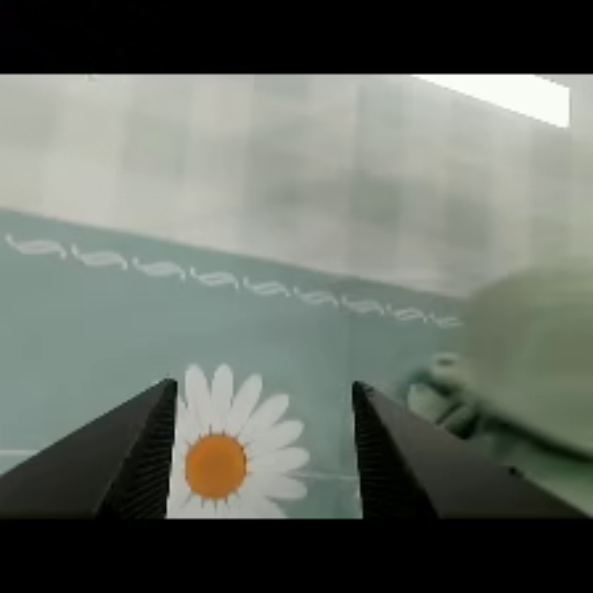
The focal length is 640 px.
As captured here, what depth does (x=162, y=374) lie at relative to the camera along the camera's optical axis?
0.368m

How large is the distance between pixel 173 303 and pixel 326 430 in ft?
0.410

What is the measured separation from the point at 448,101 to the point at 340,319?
0.645 feet

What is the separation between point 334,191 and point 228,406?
0.533 feet

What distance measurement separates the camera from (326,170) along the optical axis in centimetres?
43.3

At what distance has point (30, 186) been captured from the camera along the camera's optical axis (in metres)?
0.359

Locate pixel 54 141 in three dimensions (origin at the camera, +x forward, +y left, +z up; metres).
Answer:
(0.369, 0.129, 0.096)

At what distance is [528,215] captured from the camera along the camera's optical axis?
0.493 m

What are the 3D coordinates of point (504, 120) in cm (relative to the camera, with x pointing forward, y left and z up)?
(49.9, -17.9, 14.6)

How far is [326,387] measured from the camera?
1.333 feet

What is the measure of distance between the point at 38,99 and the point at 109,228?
0.086m

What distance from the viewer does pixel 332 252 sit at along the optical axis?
1.391 feet

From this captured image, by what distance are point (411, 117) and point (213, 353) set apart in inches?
9.13

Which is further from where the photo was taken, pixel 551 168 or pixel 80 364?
pixel 551 168

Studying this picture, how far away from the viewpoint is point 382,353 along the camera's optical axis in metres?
0.426

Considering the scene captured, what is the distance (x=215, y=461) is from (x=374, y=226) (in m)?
0.192

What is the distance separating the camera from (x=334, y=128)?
1.446 feet

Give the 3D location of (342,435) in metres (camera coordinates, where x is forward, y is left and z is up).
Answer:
(0.405, -0.042, -0.082)

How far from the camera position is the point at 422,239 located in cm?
45.3
